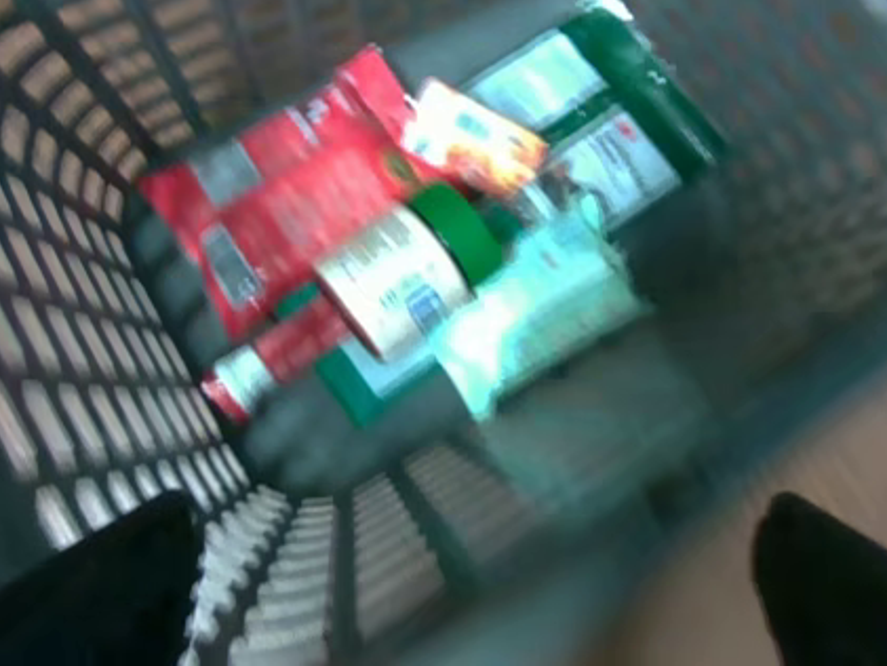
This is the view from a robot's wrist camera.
**Question:** Would the test x < width / 2 evaluate to true for the barcode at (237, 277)?
**Answer:** yes

**Question:** Mirror this picture across its horizontal midline: is the barcode now right or left of centre?
**Answer:** left

